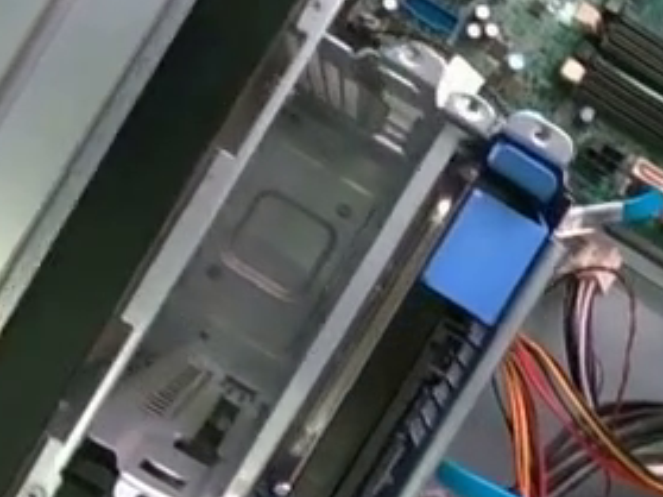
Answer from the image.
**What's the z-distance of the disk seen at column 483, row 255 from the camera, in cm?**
23

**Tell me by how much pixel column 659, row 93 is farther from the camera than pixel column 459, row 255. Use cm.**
14

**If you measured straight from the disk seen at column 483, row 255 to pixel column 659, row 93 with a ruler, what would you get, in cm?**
17

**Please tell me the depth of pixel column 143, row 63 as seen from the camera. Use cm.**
38

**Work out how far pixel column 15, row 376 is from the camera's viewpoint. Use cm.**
21

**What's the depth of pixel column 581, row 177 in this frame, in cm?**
37

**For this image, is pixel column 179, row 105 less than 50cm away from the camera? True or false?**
true

